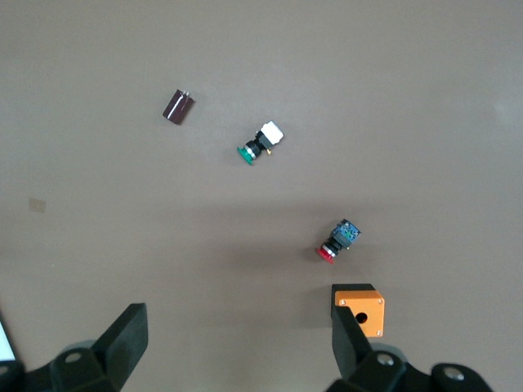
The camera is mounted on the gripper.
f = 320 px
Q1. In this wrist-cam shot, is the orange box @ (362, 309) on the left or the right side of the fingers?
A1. right

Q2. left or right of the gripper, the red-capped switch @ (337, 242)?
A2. right

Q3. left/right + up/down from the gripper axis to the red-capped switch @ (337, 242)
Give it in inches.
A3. right 5.7, down 2.6

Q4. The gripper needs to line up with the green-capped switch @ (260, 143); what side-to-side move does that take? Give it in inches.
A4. right 0.4

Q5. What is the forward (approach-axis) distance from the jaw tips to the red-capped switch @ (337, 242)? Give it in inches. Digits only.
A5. 15.4

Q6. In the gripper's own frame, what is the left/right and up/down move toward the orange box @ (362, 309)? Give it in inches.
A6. right 7.2, down 6.9

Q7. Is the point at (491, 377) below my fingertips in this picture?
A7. yes

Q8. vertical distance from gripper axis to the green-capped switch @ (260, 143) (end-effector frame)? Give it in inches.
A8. up 4.2

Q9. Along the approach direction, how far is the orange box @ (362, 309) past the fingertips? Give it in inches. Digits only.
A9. 14.1

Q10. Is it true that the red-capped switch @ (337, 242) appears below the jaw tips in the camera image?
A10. no

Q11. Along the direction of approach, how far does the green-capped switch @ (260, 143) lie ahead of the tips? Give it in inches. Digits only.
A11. 15.1

